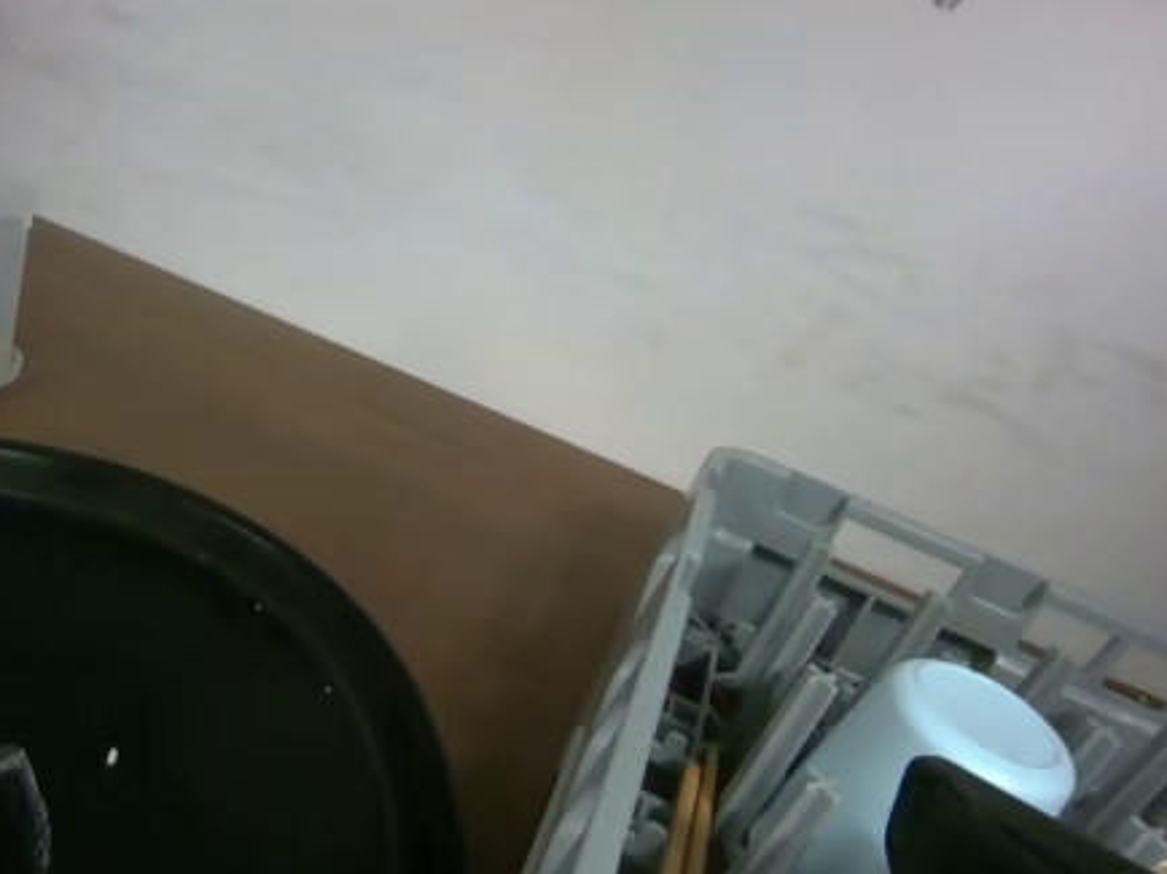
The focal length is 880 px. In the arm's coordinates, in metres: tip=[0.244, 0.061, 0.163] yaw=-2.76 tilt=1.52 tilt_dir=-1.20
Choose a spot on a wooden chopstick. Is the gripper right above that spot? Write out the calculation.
Wooden chopstick: pixel (673, 856)
Going straight down, the gripper lands: below the image
Gap right in the image ≈ 0.122 m
Gap up in the image ≈ 0.137 m
Image right, in the arm's axes = (cos(yaw), sin(yaw)) = (cos(-2.76), sin(-2.76)) = (-0.928, -0.372)
Image up, in the arm's axes = (-sin(yaw), cos(yaw)) = (0.372, -0.928)
Move = gap right × image right + gap up × image up = 0.122 × (-0.928, -0.372) + 0.137 × (0.372, -0.928) = (-0.062, -0.173) m
Target = tip + move = (0.244, 0.061) + (-0.062, -0.173) = (0.182, -0.112) m
Length of the move = √((-0.062)² + (-0.173)²) = 0.184 m
Lined up (within 0.02 m)? 0.184 ≥ 0.02, so no
